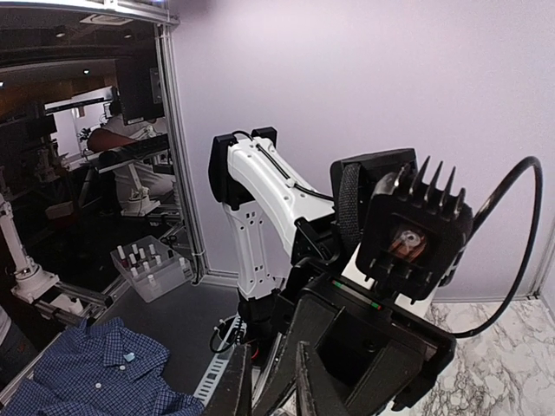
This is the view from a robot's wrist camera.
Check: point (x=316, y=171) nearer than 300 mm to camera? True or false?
False

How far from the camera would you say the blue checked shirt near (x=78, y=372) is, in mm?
503 mm

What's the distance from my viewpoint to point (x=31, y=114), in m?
2.474 m

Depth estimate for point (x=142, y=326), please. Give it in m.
0.677 m

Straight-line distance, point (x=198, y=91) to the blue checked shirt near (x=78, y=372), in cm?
72.4 cm

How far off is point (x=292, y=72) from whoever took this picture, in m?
0.614 m

